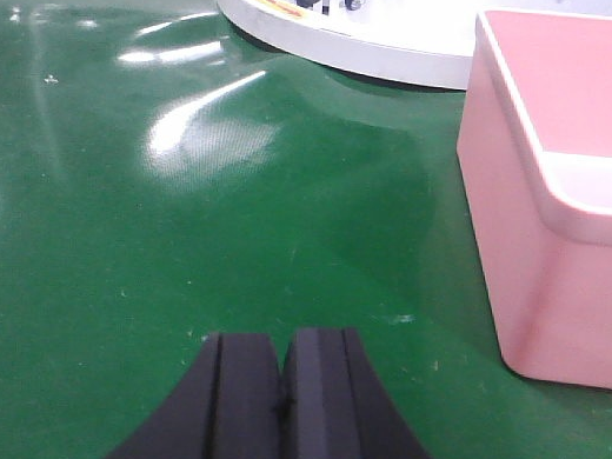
From the surface at x=223, y=366 to the surface at x=204, y=122 it is 38.2 cm.
The distance between the lens and the surface at x=226, y=266 is 33.1 cm.
From the viewpoint of this photo, the surface at x=283, y=270 is 33.1 cm away.
The depth of the surface at x=204, y=122 is 46.2 cm.
The camera is separated from the surface at x=223, y=366 by 10.2 cm.
